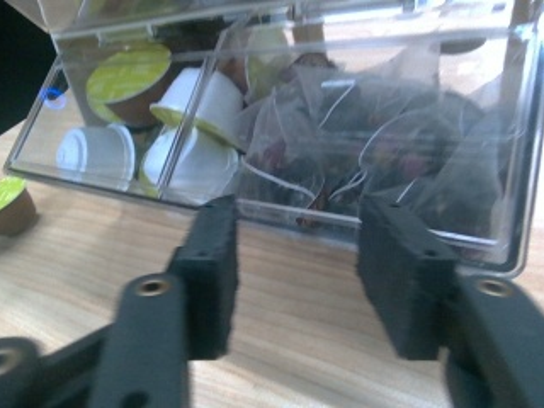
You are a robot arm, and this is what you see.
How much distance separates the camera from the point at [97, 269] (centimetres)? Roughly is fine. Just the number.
25
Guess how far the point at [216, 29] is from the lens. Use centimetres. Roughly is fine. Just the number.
19
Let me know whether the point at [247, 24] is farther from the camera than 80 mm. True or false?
True.
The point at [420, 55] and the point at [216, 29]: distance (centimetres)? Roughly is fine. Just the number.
10
